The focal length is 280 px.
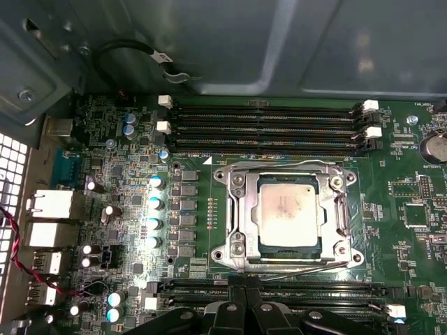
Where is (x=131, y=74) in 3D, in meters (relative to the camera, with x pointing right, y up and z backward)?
(-0.063, 0.068, -0.192)

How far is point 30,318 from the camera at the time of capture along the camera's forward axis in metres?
0.162

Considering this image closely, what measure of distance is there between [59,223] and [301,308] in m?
0.159

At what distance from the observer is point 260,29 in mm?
153

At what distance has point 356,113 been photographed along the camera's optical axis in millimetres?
203

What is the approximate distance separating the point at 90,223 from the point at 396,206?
21.6cm

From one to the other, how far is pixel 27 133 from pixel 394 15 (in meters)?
0.213

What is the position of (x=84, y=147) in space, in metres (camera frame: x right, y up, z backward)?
(-0.101, 0.018, -0.202)

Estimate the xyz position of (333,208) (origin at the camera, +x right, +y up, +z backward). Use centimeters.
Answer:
(7.6, -2.5, -18.8)

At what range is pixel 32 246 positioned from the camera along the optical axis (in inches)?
6.38

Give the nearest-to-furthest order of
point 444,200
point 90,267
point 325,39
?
point 325,39 < point 90,267 < point 444,200

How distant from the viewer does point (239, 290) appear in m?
0.132

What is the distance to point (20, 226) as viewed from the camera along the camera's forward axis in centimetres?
15.9

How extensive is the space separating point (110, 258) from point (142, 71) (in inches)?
4.99

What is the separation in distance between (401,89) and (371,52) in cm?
5.9

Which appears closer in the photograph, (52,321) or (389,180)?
(52,321)

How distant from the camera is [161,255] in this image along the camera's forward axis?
18.7 cm

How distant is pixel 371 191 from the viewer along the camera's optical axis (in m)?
0.198

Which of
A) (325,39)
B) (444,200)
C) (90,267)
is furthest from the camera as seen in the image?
(444,200)

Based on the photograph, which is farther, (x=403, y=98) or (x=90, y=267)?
(x=403, y=98)

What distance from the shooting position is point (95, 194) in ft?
0.644

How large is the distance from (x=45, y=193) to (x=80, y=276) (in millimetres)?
61
